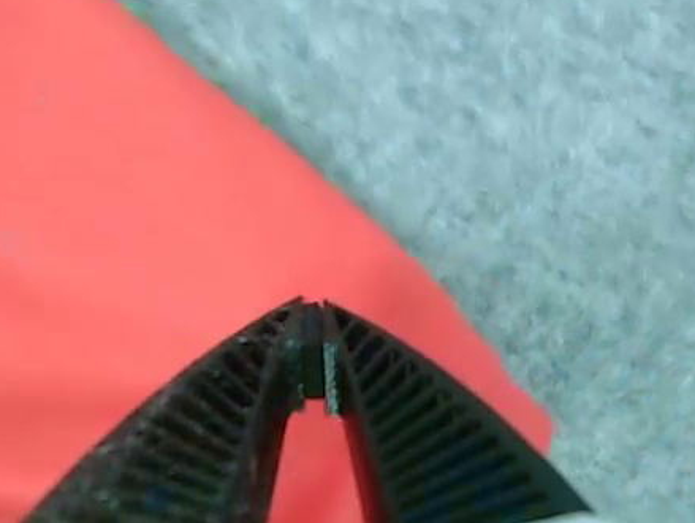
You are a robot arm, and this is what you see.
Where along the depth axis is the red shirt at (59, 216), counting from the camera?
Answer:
~5.9 in
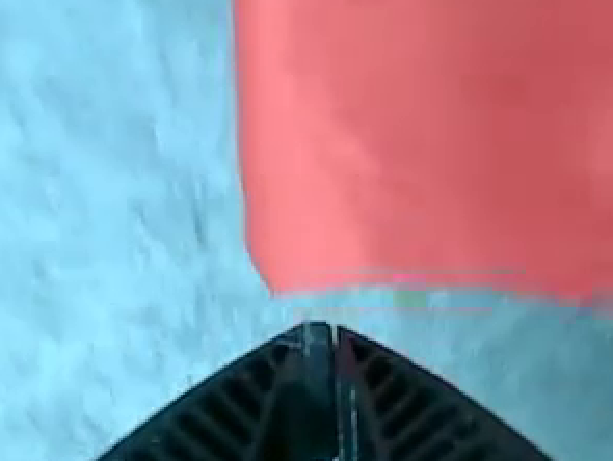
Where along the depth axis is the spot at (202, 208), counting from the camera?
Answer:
~8.2 in
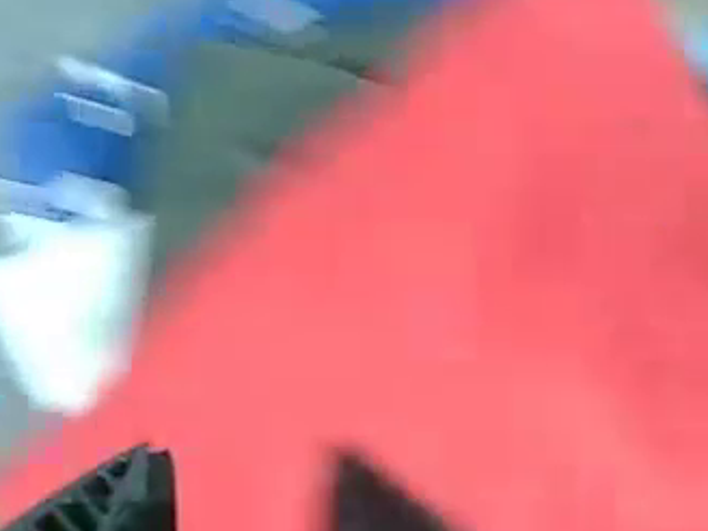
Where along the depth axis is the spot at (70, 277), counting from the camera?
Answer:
~9.7 in
